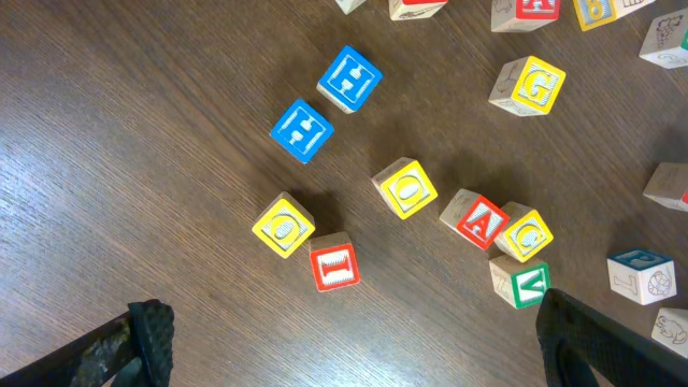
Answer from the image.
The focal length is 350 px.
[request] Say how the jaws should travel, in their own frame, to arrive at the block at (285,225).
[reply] It's 3.8 centimeters left, 4.7 centimeters down and 12.6 centimeters forward.
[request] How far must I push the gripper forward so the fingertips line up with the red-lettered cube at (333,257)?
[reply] Around 12.3 centimeters forward.
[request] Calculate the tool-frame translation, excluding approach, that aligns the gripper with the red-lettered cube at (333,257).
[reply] You'd move 0.7 centimeters left and 7.0 centimeters down.
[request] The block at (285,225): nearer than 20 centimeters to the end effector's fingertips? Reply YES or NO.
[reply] YES.
